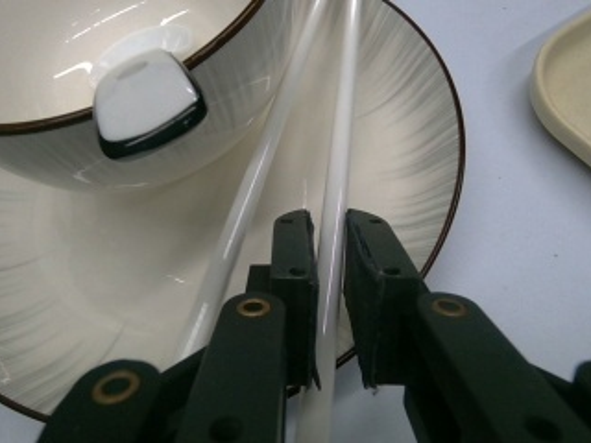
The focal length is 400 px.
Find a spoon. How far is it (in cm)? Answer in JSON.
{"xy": [146, 102], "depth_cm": 6.3}
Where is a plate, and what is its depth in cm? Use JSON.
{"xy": [32, 305], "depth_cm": 13.1}
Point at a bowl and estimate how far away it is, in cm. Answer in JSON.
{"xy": [60, 83], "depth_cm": 14.4}
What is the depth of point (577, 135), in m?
0.134
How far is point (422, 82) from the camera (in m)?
0.135
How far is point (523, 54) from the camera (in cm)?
16.5
